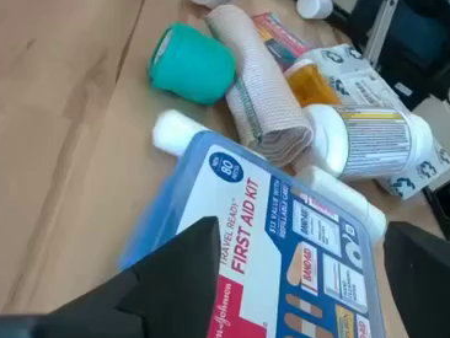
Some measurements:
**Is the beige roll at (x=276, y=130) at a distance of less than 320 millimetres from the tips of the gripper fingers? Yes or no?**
yes

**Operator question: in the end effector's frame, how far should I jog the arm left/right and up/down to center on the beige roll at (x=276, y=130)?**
left 3 millimetres, down 29 millimetres

